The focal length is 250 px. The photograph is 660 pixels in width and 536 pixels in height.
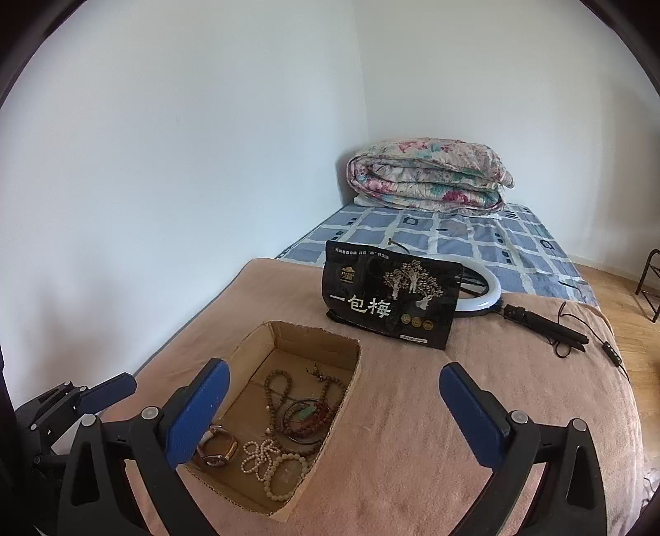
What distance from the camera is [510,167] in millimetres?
1104

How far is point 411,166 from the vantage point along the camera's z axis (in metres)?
0.96

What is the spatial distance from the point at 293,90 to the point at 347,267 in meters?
0.70

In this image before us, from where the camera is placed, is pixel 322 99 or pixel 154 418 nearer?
pixel 154 418

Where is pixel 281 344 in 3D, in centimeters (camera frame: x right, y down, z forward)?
(-8.5, 9.9, 41.7)

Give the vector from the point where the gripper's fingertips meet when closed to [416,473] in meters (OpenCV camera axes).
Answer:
(0.100, 0.186, 0.099)

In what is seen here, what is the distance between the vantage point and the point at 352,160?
101.3 cm

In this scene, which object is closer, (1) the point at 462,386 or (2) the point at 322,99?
(1) the point at 462,386

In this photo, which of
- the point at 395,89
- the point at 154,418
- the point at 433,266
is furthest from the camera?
the point at 395,89

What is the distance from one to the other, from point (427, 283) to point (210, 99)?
2.003ft

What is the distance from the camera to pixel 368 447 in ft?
0.88

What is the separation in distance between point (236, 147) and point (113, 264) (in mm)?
410

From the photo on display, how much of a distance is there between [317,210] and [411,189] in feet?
1.39

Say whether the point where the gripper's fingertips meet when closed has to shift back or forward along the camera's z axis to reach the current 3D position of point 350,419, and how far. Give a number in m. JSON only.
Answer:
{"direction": "forward", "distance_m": 0.179}

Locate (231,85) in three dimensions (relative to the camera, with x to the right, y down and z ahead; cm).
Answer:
(-25.3, -51.0, 45.7)

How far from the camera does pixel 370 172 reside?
107.3 cm

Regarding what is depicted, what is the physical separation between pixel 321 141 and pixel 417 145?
0.40 metres

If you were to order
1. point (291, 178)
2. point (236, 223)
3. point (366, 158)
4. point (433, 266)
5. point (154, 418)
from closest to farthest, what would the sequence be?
point (154, 418)
point (433, 266)
point (236, 223)
point (291, 178)
point (366, 158)

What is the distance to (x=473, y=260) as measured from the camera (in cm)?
66.0

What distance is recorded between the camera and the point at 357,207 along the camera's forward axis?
1.15m

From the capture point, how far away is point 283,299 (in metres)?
0.56

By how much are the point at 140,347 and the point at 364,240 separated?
706 mm

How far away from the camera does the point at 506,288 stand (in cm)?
52.6

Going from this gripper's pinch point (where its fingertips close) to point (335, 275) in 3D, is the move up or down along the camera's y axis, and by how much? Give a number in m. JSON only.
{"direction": "up", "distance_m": 0.055}

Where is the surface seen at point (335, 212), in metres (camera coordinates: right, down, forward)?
(0.019, -0.340, 1.141)

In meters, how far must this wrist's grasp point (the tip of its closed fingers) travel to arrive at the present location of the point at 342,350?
0.25

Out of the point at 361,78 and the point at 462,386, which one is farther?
the point at 361,78
